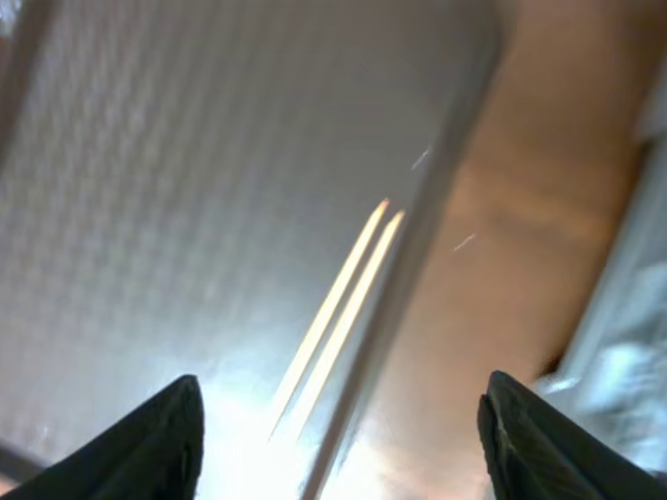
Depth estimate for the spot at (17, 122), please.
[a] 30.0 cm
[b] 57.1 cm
[a] 30.0 cm
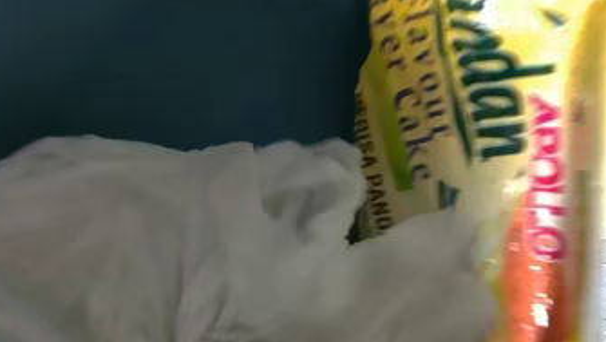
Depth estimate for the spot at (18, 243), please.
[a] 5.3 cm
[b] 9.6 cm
[b] 9.6 cm
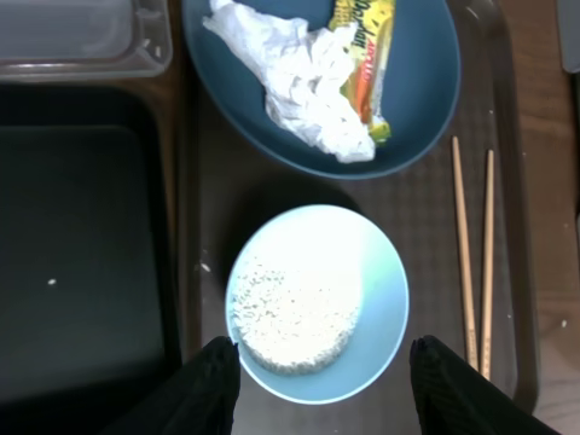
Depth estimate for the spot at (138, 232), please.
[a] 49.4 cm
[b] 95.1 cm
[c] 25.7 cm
[c] 25.7 cm
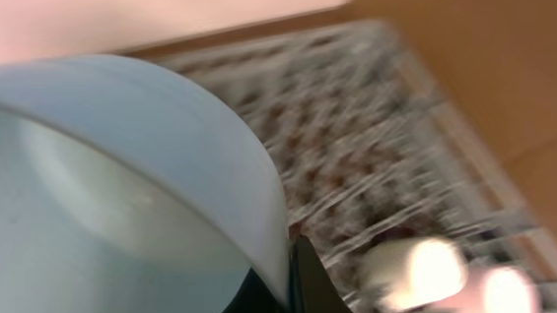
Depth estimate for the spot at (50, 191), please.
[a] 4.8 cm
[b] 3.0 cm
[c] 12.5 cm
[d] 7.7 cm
[c] 12.5 cm
